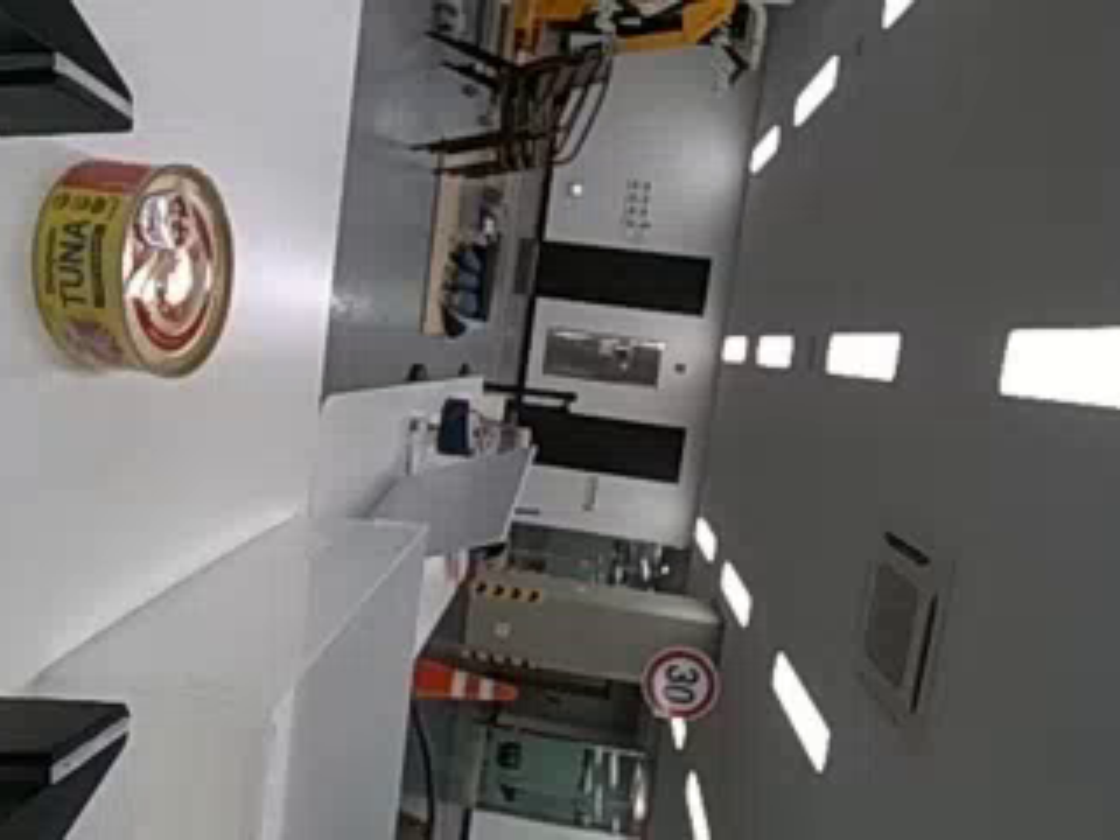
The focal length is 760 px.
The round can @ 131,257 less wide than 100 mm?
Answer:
Yep.
